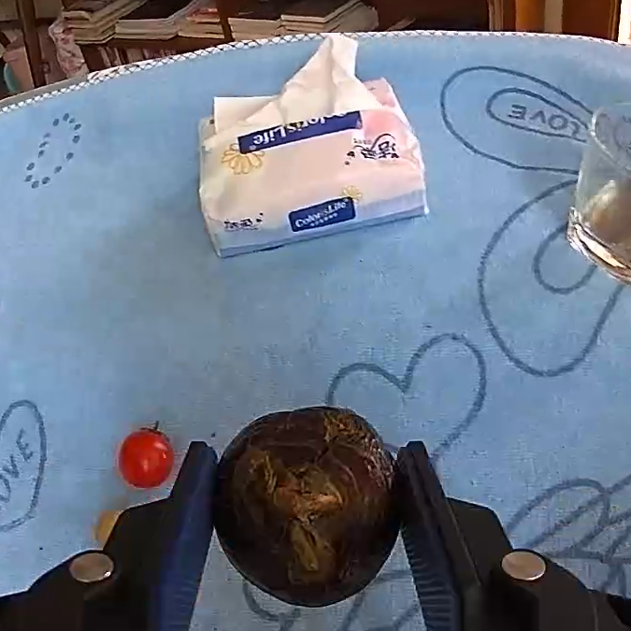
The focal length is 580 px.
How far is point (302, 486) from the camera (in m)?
0.11
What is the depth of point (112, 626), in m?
0.07
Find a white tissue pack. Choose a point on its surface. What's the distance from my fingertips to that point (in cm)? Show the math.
Where the fingertips would meet: at (306, 474), depth ≈ 12.9 cm
White tissue pack: at (321, 156), depth ≈ 30.6 cm
Ahead = object depth − fingertip depth = 30.6 − 12.9 = 17.7 cm
Right of the fingertips ≈ 0.9 cm
Down from the fingertips ≈ -12.3 cm
Distance = √(ahead² + right² + down²) = √(17.7² + 0.9² + (-12.3)²) = 21.6 cm
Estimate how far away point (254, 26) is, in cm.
138.6
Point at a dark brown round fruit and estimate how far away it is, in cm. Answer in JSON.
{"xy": [306, 523], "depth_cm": 10.4}
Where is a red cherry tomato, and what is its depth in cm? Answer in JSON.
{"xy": [145, 460], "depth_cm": 24.9}
